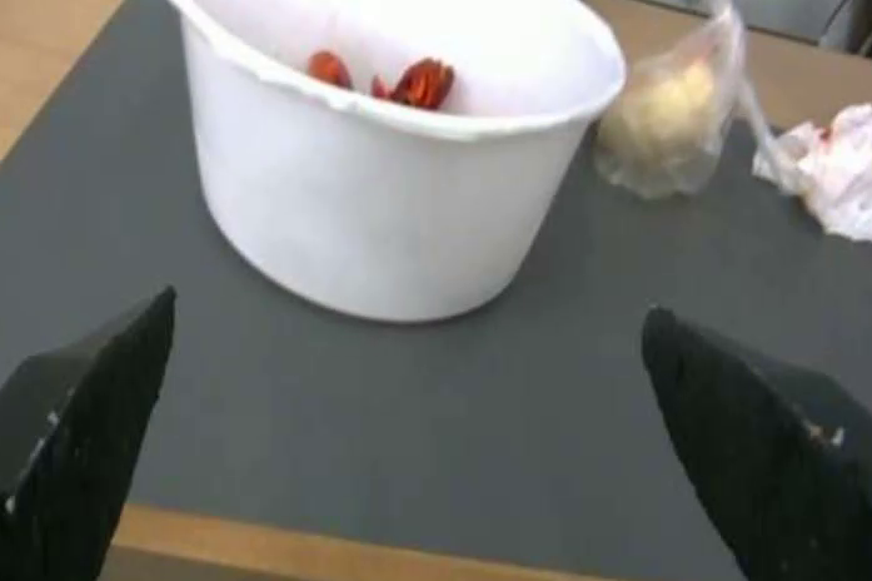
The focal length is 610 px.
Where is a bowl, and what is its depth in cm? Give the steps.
Location: (387, 210)
Endpoints: (181, 26), (555, 192)
Size in the image = √((555 - 181)² + (192 - 26)²) = 409 px
Real size ≈ 17.4 cm
Distance = focal length · real size / size in the image = 610 · 17.4 / 409 = 26.0 cm
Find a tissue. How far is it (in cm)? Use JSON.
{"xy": [867, 192], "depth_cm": 43.5}
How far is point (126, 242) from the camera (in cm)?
29.8
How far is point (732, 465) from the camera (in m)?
0.100
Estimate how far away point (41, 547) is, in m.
0.082
